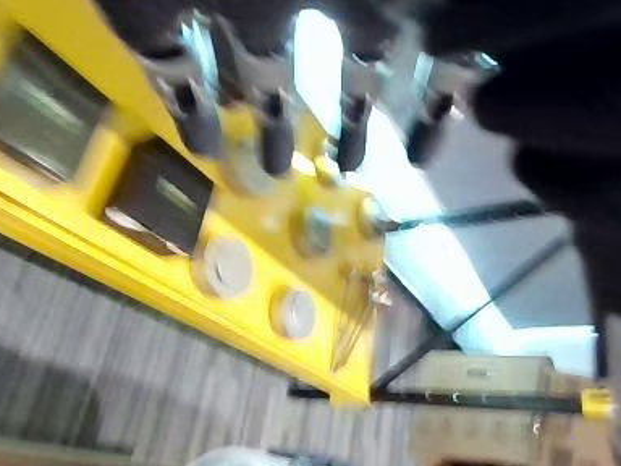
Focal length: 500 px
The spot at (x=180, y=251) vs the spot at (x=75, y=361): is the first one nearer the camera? yep
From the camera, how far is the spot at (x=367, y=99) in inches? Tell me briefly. The range from the camera to the spot at (x=367, y=99) is 6.7 inches.
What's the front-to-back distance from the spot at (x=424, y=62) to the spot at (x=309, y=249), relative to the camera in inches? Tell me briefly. The difference in camera distance, the spot at (x=309, y=249) minus the spot at (x=424, y=62), is 27.8 inches.
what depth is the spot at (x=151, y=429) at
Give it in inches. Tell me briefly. Measured from the camera, the spot at (x=151, y=429) is 31.3 inches away.
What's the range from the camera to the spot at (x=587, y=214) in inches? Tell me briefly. The spot at (x=587, y=214) lies at roughly 3.7 inches from the camera.
